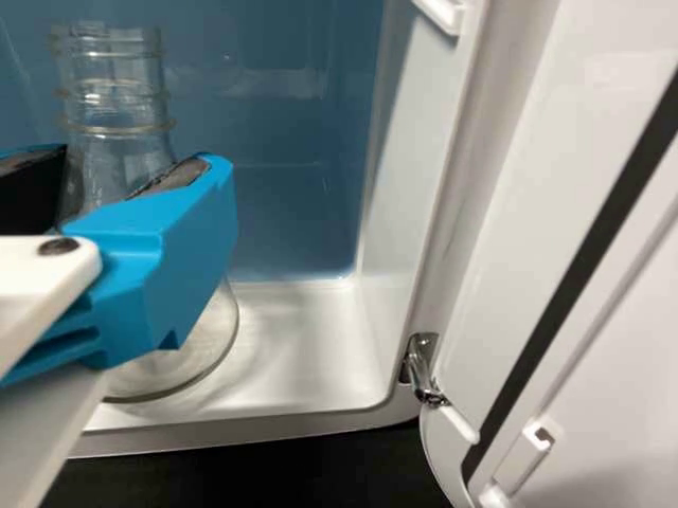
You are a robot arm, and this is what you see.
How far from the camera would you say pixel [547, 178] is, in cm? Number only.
11.4
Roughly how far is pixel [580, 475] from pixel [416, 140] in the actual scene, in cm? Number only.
11.7
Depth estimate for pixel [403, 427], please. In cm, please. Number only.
23.7
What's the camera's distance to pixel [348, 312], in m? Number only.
0.255
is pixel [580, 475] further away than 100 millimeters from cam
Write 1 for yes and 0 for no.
1
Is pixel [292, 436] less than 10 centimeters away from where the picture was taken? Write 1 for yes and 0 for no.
0
